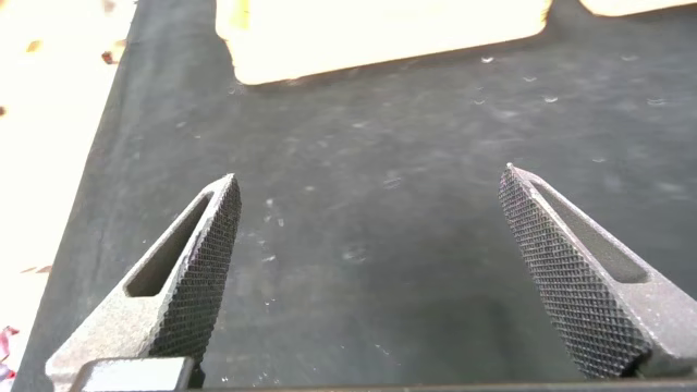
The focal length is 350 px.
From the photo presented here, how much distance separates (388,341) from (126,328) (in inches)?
8.84

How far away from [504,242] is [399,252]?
9.0 cm

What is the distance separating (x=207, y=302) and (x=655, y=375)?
0.337 feet

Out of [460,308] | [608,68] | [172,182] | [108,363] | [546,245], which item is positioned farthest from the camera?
[608,68]

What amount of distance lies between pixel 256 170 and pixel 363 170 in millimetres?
112

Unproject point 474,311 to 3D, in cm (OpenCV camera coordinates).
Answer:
(10.2, 9.1, 27.1)

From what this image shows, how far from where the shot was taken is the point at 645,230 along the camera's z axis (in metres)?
0.293

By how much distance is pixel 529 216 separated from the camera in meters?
0.108

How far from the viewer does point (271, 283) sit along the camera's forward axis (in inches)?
11.78

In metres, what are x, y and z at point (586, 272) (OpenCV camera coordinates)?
(0.059, 0.019, 0.083)

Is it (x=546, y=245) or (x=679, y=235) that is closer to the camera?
(x=546, y=245)

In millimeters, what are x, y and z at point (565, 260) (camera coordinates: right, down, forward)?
(59, 17, 91)

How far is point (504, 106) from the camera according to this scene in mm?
385

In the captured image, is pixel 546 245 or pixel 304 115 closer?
pixel 546 245

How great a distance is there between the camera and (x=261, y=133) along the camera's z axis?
0.399 meters

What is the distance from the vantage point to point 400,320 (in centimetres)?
27.3

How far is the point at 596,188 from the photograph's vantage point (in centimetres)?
31.9

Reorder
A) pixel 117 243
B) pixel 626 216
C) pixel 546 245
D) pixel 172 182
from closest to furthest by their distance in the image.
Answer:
pixel 546 245
pixel 626 216
pixel 117 243
pixel 172 182

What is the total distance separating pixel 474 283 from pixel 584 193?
14.0cm

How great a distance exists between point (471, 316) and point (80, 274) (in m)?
0.347

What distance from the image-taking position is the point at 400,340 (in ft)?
0.868

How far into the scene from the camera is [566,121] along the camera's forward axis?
365 mm
